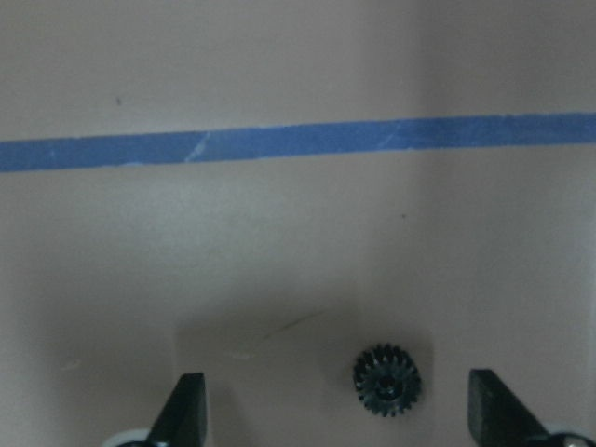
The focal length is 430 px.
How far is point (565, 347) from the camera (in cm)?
15.0
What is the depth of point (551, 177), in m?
0.140
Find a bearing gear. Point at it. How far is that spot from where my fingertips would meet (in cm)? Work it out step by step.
Where the fingertips would meet: pixel (333, 379), depth ~ 16.0 cm
Bearing gear: pixel (386, 379), depth ~ 14.7 cm
Ahead = object depth - fingertip depth = 14.7 - 16.0 = -1.3 cm
Right of the fingertips ~ 1.7 cm
Down from the fingertips ~ -0.5 cm
Straight-line distance = sqrt(ahead**2 + right**2 + down**2) = sqrt((-1.3)**2 + 1.7**2 + (-0.5)**2) = 2.2 cm
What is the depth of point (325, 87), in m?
0.135
